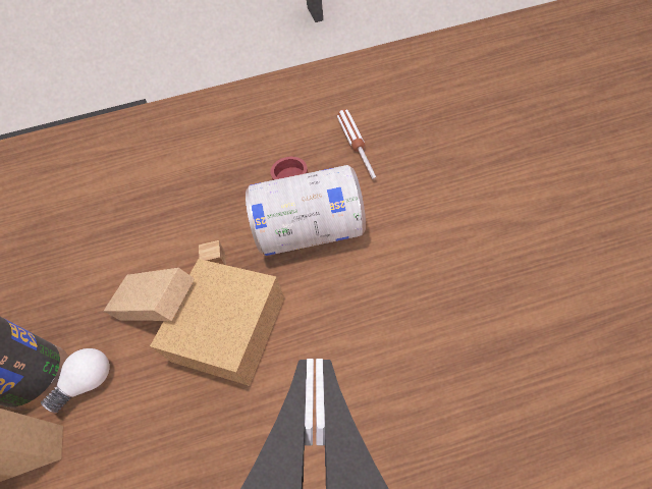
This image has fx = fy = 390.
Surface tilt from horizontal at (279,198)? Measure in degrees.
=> 13
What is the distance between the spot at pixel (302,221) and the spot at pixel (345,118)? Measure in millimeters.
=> 207
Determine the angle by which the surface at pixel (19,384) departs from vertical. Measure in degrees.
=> 0
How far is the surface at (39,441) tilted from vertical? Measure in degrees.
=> 0
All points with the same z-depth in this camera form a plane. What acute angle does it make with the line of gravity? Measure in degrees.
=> 55
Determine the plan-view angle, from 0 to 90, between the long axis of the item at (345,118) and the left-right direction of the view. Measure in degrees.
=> 74
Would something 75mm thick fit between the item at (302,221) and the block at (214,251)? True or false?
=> false
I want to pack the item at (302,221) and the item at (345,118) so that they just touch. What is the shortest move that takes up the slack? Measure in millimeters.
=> 38
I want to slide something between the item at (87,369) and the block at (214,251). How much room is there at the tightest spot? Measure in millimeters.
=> 118
